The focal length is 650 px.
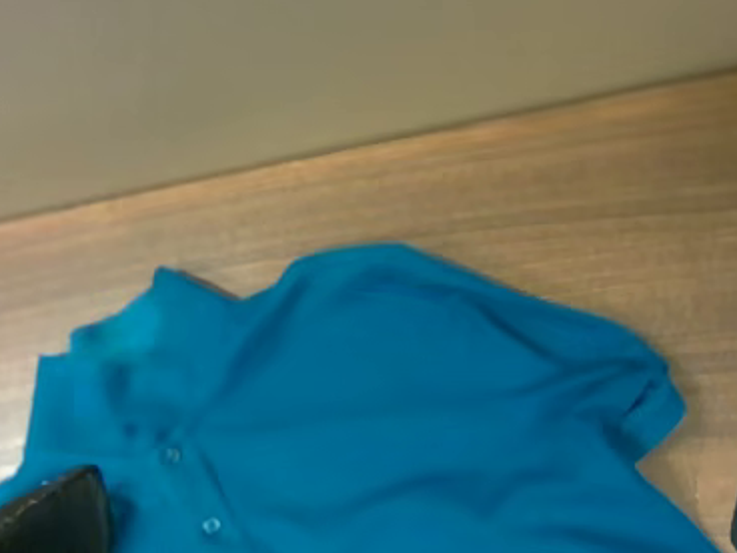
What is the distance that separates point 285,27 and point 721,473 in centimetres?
40.3

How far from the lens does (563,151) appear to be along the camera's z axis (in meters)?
0.512

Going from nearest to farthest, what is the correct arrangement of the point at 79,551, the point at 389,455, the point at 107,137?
the point at 79,551 < the point at 389,455 < the point at 107,137

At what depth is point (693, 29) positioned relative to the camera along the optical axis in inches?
17.81

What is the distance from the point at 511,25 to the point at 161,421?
385mm

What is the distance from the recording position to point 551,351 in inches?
17.05

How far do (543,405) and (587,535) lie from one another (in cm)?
8.2

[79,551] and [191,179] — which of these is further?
[191,179]

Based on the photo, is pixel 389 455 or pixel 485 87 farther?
pixel 485 87

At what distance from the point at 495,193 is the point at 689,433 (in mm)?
229

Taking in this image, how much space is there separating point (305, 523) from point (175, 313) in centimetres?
20.1

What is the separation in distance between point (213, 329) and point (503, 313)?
22.5cm

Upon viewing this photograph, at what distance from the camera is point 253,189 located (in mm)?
587

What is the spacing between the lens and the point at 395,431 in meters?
0.446

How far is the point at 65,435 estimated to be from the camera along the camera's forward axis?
1.694ft

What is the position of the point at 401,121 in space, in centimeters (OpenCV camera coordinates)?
(2.9, -13.0, 54.4)

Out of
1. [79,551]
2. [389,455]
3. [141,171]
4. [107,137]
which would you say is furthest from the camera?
[141,171]

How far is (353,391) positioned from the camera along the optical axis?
0.472m

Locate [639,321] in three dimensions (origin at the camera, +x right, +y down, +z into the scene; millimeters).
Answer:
(191, 32, 439)

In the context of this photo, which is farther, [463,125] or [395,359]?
[463,125]

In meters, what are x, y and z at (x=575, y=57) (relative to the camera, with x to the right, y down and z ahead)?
(0.158, -0.167, 0.476)

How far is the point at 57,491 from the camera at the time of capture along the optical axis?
0.284 ft

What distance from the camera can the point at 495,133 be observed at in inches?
21.20
